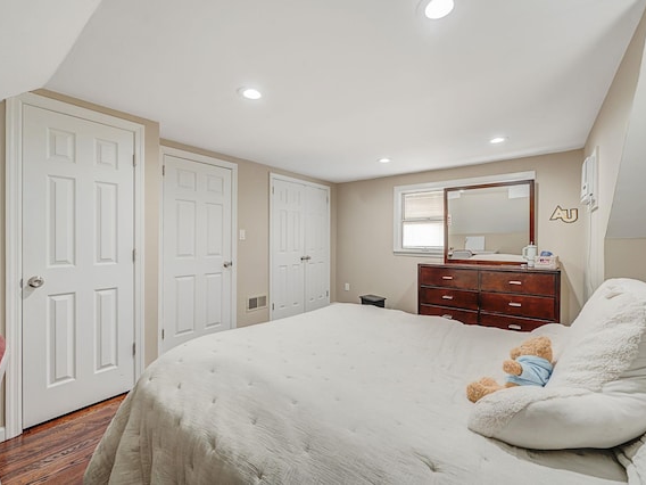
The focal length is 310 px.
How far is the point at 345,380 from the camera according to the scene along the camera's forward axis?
131 centimetres

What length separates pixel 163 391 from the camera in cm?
130

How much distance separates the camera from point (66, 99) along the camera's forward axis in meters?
2.21

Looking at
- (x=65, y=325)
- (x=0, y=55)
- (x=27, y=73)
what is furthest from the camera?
(x=65, y=325)

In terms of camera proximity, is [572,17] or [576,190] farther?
[576,190]

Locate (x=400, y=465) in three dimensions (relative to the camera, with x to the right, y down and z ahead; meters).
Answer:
(0.20, 0.56, 0.78)

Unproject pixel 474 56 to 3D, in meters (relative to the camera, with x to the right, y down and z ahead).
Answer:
(0.83, -1.02, 1.68)

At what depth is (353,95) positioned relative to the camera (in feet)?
7.07

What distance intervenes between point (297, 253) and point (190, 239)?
1.67m

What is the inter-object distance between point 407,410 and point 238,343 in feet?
3.33

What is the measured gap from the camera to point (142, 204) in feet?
8.50

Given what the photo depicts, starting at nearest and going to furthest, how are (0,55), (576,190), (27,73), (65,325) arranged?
(0,55)
(27,73)
(65,325)
(576,190)

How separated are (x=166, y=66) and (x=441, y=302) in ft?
11.0

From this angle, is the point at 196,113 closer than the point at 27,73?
No

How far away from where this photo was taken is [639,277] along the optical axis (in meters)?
1.85

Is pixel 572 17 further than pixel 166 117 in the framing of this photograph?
No

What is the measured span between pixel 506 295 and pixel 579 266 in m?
0.88

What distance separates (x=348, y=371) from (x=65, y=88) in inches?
99.8

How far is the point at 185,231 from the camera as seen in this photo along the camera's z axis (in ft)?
10.7

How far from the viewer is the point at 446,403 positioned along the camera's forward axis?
1.12 metres

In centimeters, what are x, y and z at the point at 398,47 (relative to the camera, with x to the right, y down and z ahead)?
(40, -102, 162)

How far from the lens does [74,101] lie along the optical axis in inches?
88.4

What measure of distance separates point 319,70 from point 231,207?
2.21 m
